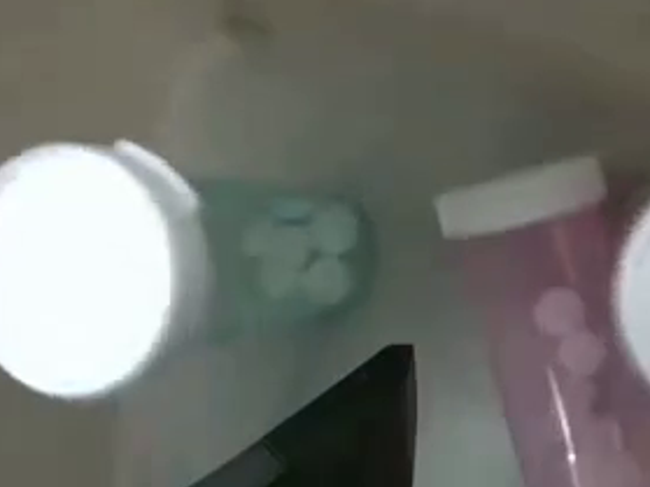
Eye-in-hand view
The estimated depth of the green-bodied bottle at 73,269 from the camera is 3.6 inches.
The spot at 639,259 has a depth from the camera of 2.8 inches.
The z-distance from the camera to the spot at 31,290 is 3.6 inches.
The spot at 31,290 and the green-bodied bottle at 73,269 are 0.2 inches apart.
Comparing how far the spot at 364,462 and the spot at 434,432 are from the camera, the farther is the spot at 434,432.
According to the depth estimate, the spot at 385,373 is 3.8 inches from the camera.
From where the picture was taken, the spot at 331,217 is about 5.4 inches away.
